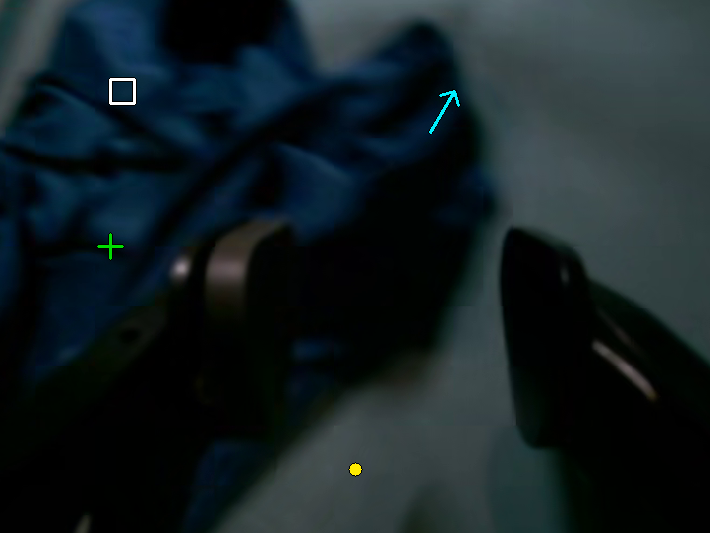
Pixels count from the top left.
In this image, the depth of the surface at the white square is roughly 27.6 cm.
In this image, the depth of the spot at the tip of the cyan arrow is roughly 15.8 cm.
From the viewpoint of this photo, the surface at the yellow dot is 17.5 cm away.
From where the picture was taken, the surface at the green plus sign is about 30.0 cm away.
